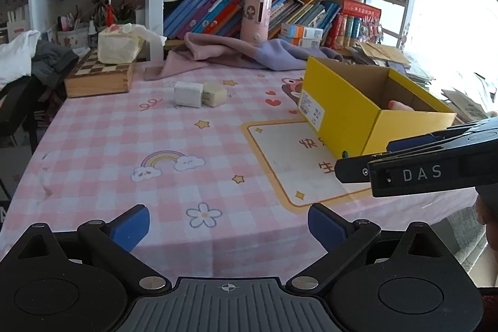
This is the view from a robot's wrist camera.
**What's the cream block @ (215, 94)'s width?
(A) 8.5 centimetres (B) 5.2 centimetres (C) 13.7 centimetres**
B

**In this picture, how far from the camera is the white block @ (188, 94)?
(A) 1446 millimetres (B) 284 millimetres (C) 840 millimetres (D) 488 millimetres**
D

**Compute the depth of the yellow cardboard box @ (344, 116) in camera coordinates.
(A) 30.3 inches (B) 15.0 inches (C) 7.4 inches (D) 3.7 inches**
B

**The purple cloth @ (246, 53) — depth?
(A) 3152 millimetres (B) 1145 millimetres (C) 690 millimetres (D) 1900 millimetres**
C

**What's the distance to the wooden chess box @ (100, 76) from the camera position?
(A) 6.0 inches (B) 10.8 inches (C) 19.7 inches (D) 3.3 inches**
C

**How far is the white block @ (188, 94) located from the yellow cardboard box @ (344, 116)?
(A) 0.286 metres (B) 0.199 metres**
A

